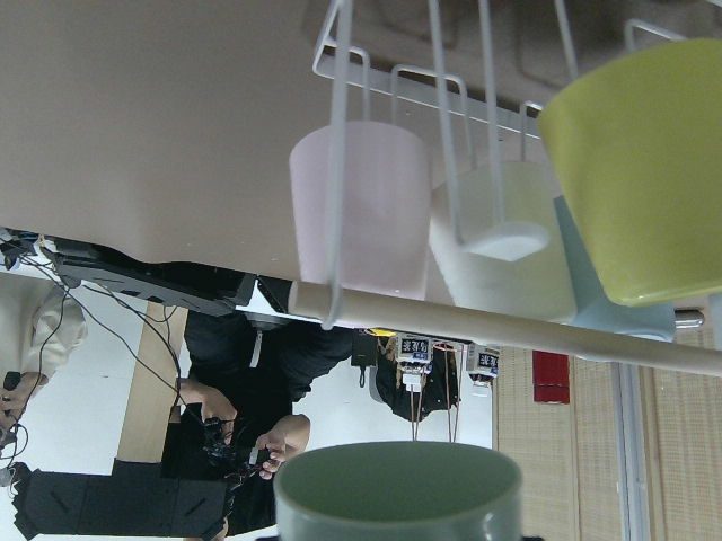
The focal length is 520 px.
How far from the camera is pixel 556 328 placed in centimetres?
22.8

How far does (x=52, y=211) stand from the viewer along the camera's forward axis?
0.574m

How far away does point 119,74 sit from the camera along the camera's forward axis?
344mm

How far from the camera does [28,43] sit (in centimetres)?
32.0

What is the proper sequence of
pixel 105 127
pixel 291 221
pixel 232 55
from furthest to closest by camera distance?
pixel 291 221 → pixel 105 127 → pixel 232 55

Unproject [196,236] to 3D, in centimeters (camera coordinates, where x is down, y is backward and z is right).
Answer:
(-4.4, -61.3, -19.2)

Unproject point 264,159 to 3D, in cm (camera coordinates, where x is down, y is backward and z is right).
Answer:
(-9.5, -43.6, -8.1)

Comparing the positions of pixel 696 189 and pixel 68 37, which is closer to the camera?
pixel 696 189

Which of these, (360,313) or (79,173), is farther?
(79,173)

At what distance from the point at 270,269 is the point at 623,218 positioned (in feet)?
1.888

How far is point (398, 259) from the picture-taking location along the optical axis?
228mm

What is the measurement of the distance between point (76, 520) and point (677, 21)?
1.276 m

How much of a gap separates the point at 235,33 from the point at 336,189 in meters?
0.157

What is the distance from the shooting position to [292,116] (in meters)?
0.376

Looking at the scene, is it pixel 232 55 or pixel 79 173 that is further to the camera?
pixel 79 173

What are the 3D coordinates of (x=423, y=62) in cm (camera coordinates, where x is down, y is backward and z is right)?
(-12.6, -31.4, 3.7)

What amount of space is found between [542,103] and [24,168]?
0.451 meters

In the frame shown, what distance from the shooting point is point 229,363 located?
5.486 ft

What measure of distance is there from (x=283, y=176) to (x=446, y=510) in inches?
13.60

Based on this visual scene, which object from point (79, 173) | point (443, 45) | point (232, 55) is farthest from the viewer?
point (79, 173)

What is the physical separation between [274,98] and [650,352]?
27.3 centimetres

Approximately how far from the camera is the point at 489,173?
0.263 meters

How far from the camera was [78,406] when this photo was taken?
2.341 m
